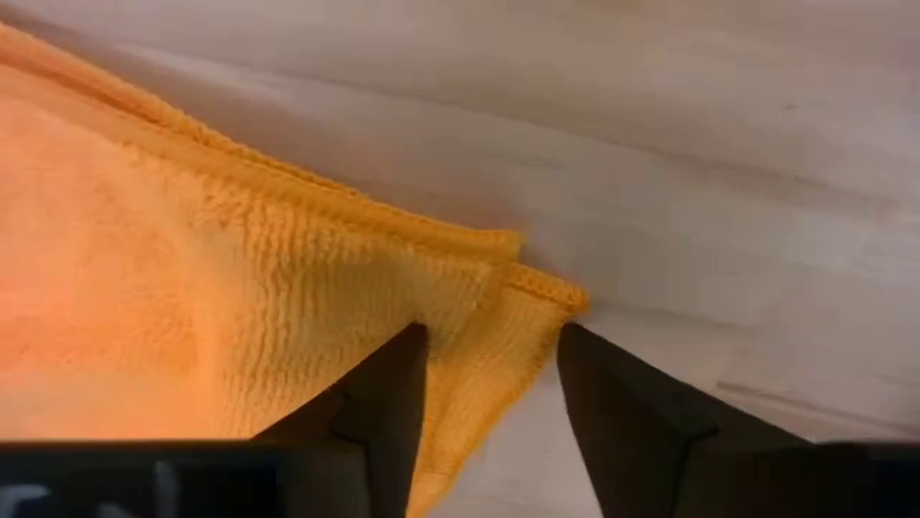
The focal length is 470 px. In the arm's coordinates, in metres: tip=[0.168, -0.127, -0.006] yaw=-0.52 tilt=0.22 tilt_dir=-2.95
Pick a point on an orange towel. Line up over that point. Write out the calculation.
Orange towel: pixel (212, 278)
Where the gripper would land: (499, 339)
Gap right in the picture ≈ -0.066 m
Gap up in the picture ≈ 0.014 m
Picture right, in the arm's axes = (cos(yaw), sin(yaw)) = (cos(-0.52), sin(-0.52)) = (0.868, -0.497)
Picture up, in the arm's axes = (-sin(yaw), cos(yaw)) = (0.497, 0.868)
Move = gap right * picture right + gap up * picture up = -0.066 * (0.868, -0.497) + 0.014 * (0.497, 0.868) = (-0.050, 0.045) m
Target = tip + move = (0.168, -0.127) + (-0.050, 0.045) = (0.118, -0.082) m
Length of the move = sqrt((-0.050)^2 + 0.045^2) = 0.067 m
Lined up to begin with (within 0.02 m)? 0.067 >= 0.02, so no
